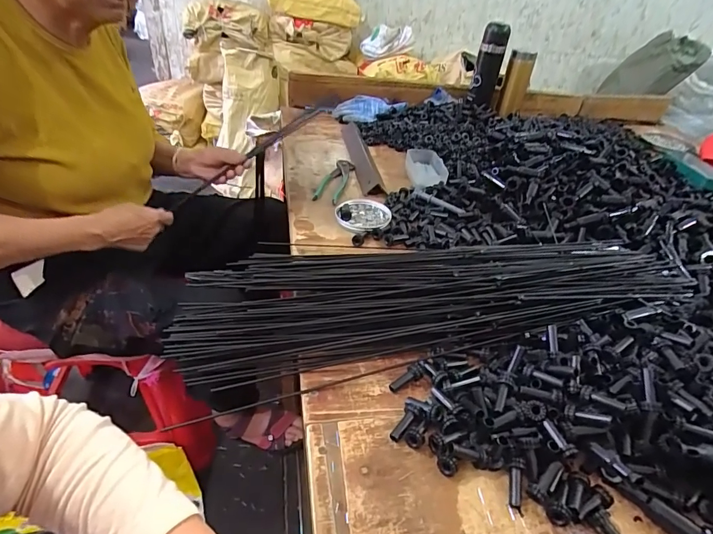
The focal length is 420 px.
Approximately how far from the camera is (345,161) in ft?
2.66

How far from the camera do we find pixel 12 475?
28.6 cm

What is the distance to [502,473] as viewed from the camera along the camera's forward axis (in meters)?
0.37

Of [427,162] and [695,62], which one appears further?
[695,62]

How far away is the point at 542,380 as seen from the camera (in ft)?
1.36

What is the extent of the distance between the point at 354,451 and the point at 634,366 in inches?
11.47

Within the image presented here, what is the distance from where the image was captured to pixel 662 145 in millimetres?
1076

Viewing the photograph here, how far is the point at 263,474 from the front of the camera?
1.07 meters

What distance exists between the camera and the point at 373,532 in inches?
12.79

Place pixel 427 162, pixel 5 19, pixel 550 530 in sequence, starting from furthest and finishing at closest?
pixel 427 162 → pixel 5 19 → pixel 550 530

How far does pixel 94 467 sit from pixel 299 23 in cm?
215.6

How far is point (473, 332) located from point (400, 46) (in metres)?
1.92

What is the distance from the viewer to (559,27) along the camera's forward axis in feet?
7.78

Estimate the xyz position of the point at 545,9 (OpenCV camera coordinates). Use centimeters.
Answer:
(105.2, -143.5, 230.5)

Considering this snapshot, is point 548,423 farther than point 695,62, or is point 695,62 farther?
point 695,62

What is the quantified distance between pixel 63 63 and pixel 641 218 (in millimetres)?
937

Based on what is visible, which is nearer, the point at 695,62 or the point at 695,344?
the point at 695,344

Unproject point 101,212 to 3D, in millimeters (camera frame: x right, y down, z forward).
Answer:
(-386, -82, 628)

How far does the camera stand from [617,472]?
357mm

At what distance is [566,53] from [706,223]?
2175 mm

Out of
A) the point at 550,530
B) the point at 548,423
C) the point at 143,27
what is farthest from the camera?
the point at 143,27

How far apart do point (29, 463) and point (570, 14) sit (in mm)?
2920

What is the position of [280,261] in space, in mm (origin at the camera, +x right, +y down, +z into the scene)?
(-100, -8, 547)
